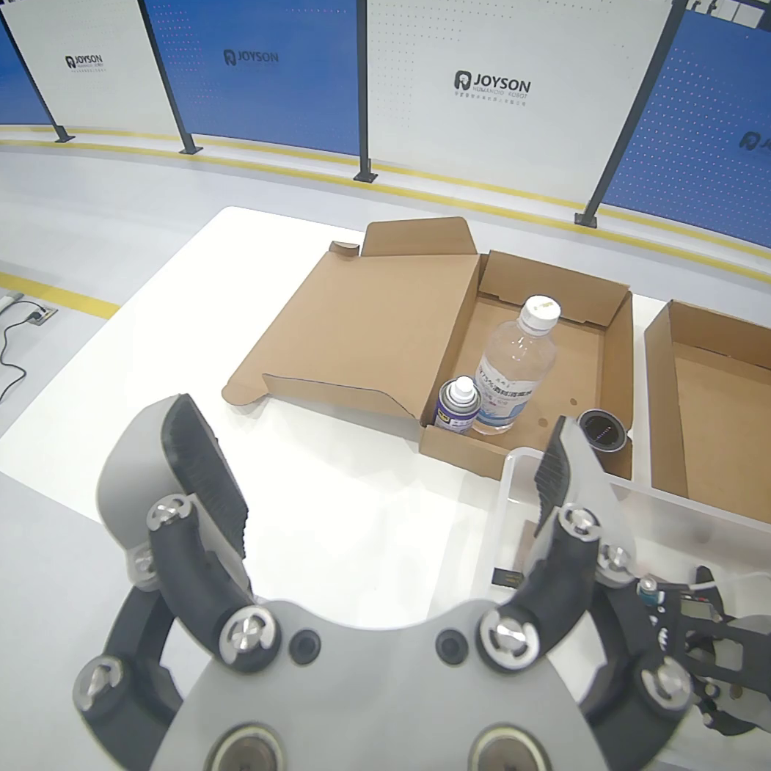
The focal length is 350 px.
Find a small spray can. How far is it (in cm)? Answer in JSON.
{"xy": [458, 400], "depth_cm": 33.9}
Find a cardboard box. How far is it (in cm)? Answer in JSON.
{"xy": [373, 331], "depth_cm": 46.9}
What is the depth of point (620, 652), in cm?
7.1
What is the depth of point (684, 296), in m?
1.751
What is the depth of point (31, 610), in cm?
94.5
